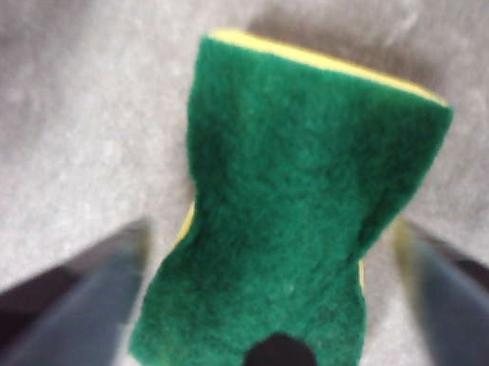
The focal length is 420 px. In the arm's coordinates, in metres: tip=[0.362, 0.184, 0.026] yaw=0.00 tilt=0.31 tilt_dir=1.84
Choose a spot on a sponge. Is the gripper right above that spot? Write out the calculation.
Sponge: at (294, 202)
Going straight down, the gripper lands at: (272, 226)
Offset right in the picture ≈ 0.007 m
Offset up in the picture ≈ 0.012 m
Picture right, in the arm's axes = (cos(yaw), sin(yaw)) = (cos(0.00), sin(0.00)) = (1.000, 0.000)
Picture up, in the arm's axes = (-sin(yaw), cos(yaw)) = (0.000, 1.000)
Move = offset right · picture right + offset up · picture up = 0.007 · (1.000, 0.000) + 0.012 · (0.000, 1.000) = (0.007, 0.012) m
Target = tip + move = (0.362, 0.184) + (0.007, 0.012) = (0.369, 0.196) m
Length of the move = √(0.007² + 0.012²) = 0.014 m
Lined up (within 0.02 m)? 0.014 < 0.02, so yes
